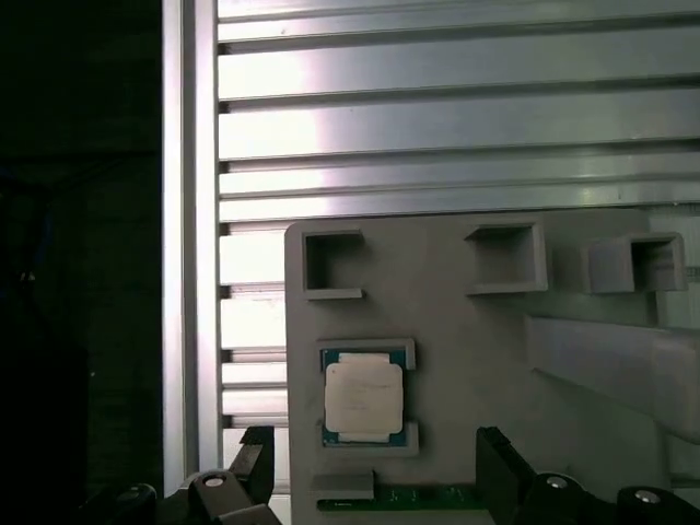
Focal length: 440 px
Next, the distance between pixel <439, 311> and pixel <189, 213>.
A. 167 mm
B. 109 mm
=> A
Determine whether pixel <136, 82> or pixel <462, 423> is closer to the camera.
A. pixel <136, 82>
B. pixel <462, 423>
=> B
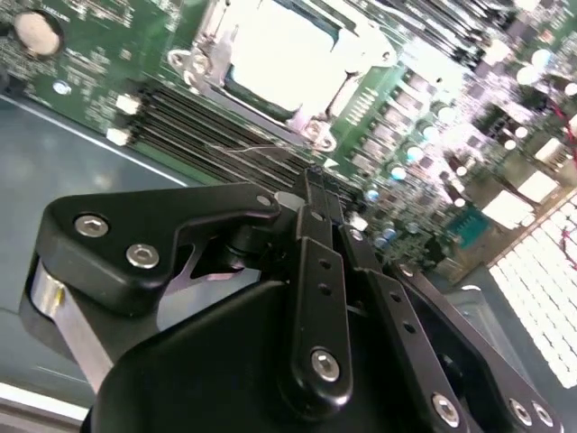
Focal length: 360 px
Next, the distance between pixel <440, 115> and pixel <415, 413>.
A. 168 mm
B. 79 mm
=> A
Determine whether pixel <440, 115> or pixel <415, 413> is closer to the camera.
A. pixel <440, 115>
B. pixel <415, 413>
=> B
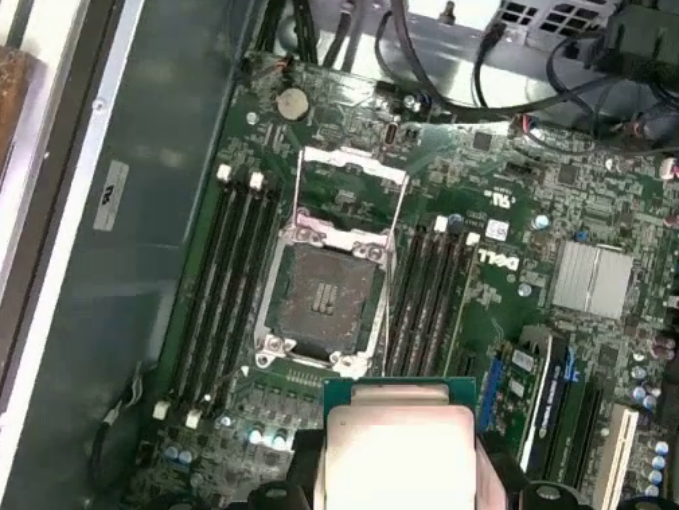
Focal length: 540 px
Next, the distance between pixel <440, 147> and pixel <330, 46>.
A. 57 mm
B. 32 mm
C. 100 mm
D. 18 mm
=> C
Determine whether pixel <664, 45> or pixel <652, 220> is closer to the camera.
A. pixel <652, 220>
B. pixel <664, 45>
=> B
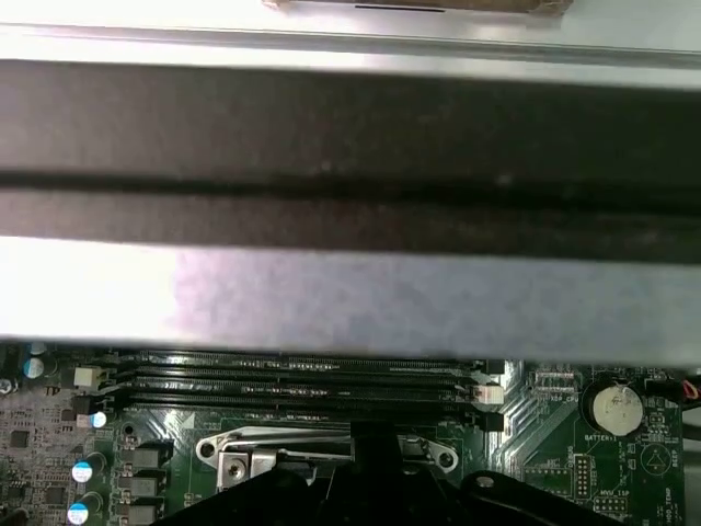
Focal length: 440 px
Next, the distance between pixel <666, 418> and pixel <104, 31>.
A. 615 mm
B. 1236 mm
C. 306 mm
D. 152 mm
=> C
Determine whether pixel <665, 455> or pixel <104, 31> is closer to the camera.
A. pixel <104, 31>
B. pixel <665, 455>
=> B
